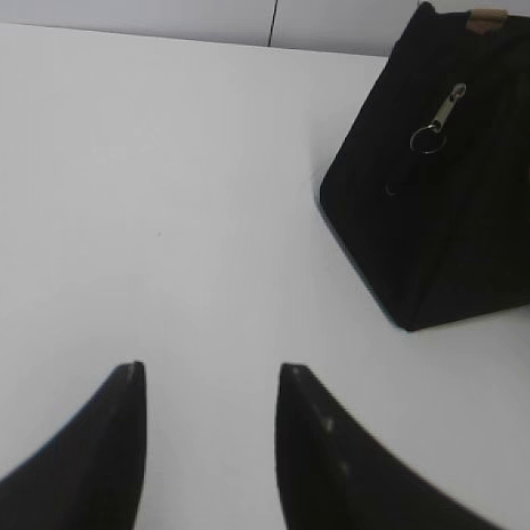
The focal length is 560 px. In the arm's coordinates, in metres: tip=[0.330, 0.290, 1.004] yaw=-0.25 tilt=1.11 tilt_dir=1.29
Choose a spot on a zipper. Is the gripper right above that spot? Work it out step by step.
Zipper: at (443, 114)
Spot straight below the gripper: below the picture
Error right in the picture ~ 0.162 m
Error up in the picture ~ 0.263 m
Picture right, in the arm's axes = (cos(yaw), sin(yaw)) = (cos(-0.25), sin(-0.25)) = (0.969, -0.247)
Picture up, in the arm's axes = (-sin(yaw), cos(yaw)) = (0.247, 0.969)
Move = error right * picture right + error up * picture up = 0.162 * (0.969, -0.247) + 0.263 * (0.247, 0.969) = (0.222, 0.215) m
New position = tip + move = (0.330, 0.290) + (0.222, 0.215) = (0.552, 0.505) m
Distance to move = sqrt(0.222**2 + 0.215**2) = 0.309 m
Lined up (within 0.02 m)? 0.309 >= 0.02, so no
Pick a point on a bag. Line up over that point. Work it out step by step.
Bag: at (457, 194)
Spot straight below the gripper: below the picture
Error right in the picture ~ 0.171 m
Error up in the picture ~ 0.220 m
Picture right, in the arm's axes = (cos(yaw), sin(yaw)) = (cos(-0.25), sin(-0.25)) = (0.969, -0.247)
Picture up, in the arm's axes = (-sin(yaw), cos(yaw)) = (0.247, 0.969)
Move = error right * picture right + error up * picture up = 0.171 * (0.969, -0.247) + 0.220 * (0.247, 0.969) = (0.220, 0.171) m
New position = tip + move = (0.330, 0.290) + (0.220, 0.171) = (0.550, 0.461) m
Distance to move = sqrt(0.220**2 + 0.171**2) = 0.279 m
Lined up before the move (within 0.02 m)? 0.279 >= 0.02, so no
